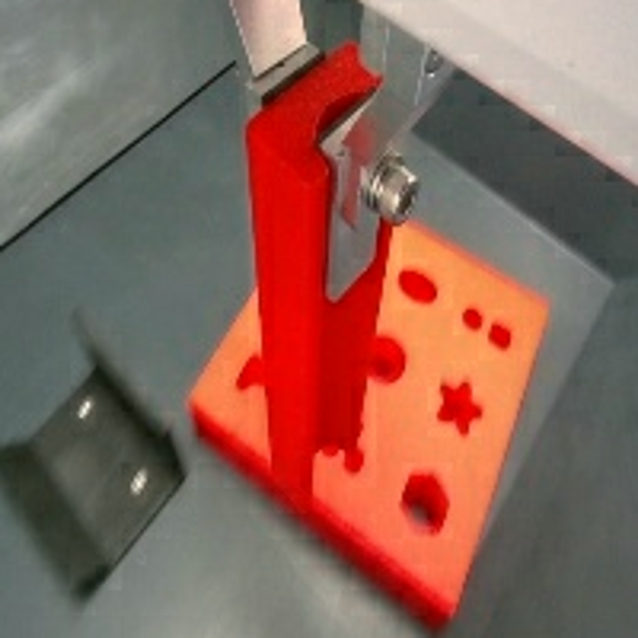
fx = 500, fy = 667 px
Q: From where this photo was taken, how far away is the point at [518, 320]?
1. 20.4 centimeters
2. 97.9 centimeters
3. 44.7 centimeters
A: 3
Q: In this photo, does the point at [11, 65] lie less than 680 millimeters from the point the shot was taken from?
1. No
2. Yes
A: 2
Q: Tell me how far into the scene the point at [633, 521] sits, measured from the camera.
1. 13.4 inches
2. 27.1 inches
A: 1
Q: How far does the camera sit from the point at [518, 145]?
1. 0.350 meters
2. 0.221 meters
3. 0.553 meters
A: 3
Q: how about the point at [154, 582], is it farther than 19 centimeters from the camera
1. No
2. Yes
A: 2
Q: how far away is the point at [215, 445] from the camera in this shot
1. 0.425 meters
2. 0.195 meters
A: 1
